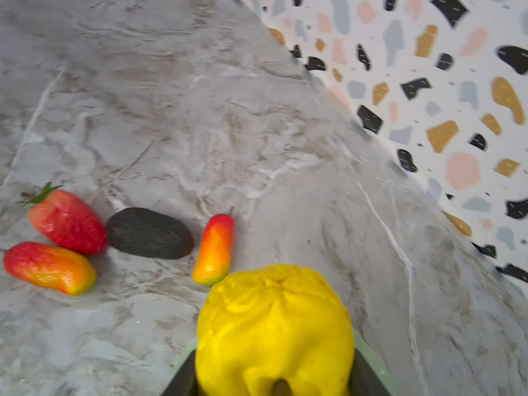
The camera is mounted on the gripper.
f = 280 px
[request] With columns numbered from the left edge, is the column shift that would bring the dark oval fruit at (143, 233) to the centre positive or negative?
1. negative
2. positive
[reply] 2
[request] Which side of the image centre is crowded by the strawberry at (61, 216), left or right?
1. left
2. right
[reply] 1
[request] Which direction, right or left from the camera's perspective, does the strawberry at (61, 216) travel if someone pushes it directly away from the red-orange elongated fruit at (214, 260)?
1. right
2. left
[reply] 2
